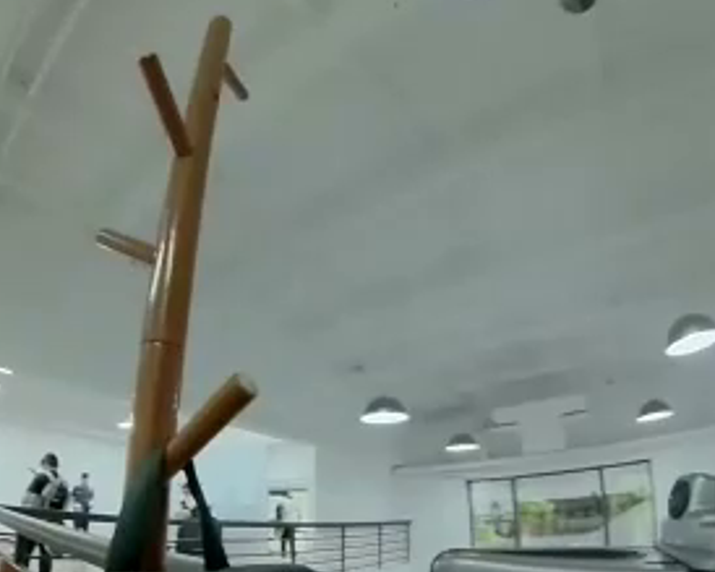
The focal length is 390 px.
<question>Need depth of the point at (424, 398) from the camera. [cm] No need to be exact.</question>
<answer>Approx. 665 cm</answer>
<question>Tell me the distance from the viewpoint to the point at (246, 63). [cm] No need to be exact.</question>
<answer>Approx. 240 cm</answer>
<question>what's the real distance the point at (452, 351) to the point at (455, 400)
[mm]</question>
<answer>Approx. 1489 mm</answer>
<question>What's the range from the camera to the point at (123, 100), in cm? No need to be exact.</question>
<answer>Approx. 234 cm</answer>
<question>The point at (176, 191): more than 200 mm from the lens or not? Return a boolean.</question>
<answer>True</answer>
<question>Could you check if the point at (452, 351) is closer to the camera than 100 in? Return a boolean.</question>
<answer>False</answer>
